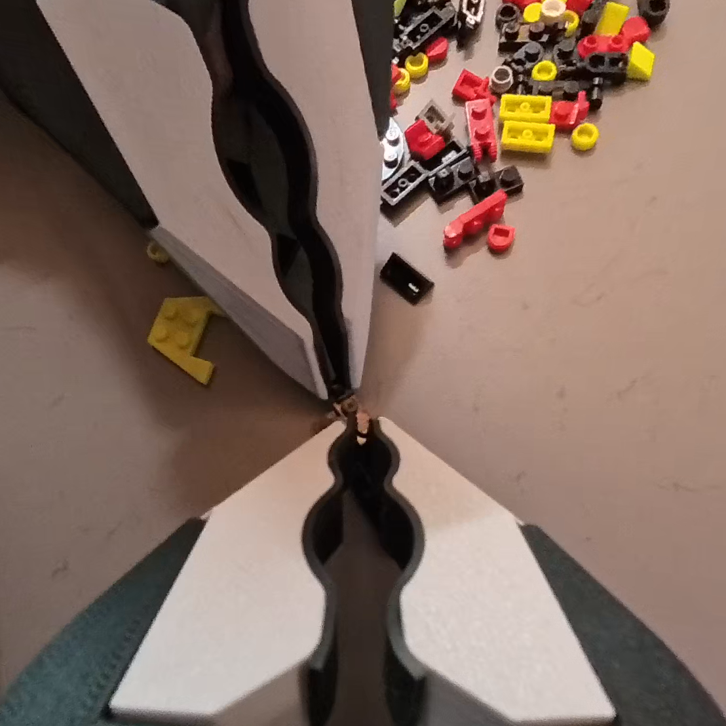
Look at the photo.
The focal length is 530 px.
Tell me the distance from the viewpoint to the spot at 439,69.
Maybe 208 mm.
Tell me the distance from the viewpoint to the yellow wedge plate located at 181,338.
Maybe 177 mm.
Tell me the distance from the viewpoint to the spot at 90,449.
Maybe 171 mm.
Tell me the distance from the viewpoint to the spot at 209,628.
Maybe 68 mm.
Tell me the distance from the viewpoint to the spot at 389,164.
Maybe 193 mm.
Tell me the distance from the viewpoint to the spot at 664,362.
Maybe 162 mm.
